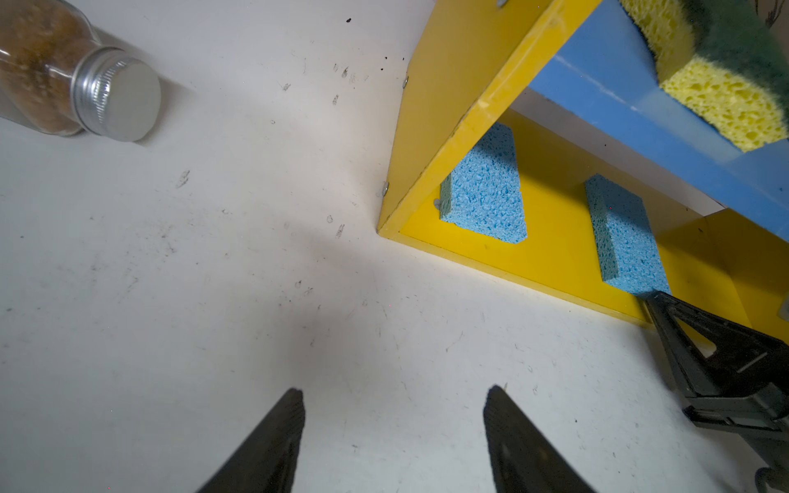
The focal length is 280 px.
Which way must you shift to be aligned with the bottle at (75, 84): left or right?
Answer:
left
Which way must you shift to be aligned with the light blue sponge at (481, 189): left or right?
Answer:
right
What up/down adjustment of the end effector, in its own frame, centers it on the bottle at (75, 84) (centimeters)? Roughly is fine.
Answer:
9 cm up
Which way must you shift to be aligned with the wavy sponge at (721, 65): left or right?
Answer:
right
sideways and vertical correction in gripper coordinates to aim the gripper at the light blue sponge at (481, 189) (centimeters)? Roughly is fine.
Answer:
8 cm to the right and 2 cm up
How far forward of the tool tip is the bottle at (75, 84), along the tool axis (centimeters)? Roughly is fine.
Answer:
8 cm
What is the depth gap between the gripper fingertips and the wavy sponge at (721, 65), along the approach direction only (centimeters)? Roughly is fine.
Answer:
6 cm
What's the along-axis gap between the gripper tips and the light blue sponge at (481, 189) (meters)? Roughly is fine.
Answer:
0.16 m
